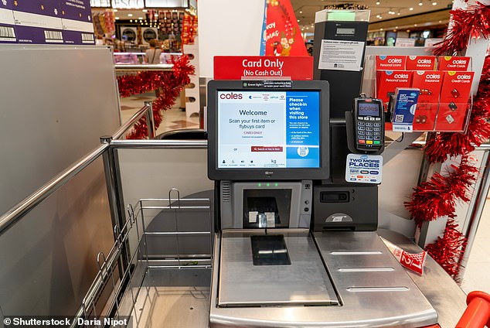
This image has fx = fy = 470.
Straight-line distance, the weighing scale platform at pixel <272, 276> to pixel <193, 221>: 2.8 ft.
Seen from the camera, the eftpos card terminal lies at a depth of 4.9 ft.
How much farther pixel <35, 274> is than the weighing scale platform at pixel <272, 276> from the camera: 1.5 ft.
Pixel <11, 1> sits 6.1 ft from the camera.
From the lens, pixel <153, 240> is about 7.1 ft away.
